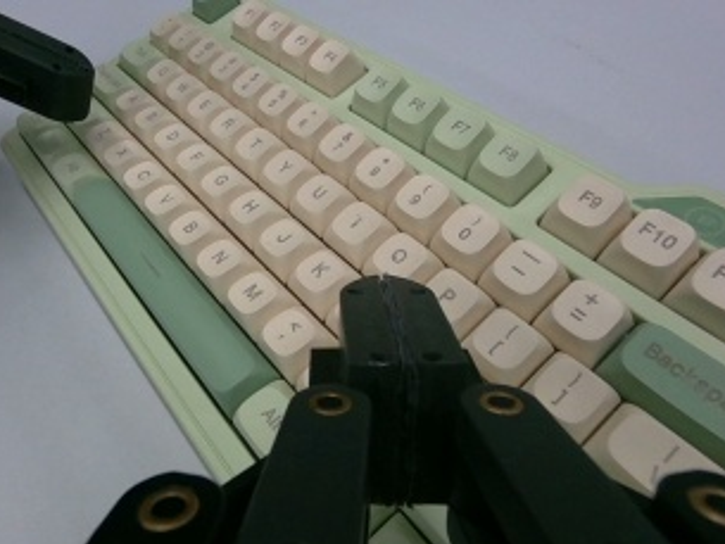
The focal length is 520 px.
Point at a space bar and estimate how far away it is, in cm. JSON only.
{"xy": [234, 371], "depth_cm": 14.2}
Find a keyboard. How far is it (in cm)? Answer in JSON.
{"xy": [272, 169], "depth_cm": 18.1}
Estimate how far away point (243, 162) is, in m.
0.189
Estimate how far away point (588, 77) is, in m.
0.223
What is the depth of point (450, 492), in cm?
7.3
